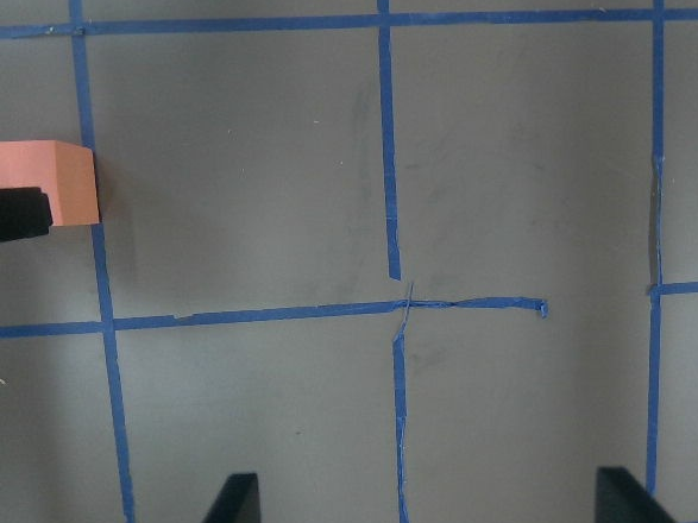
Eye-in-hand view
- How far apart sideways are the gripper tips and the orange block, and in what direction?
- left by 24.6 cm
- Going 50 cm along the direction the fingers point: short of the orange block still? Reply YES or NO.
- NO
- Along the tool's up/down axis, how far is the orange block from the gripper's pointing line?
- up by 11.7 cm
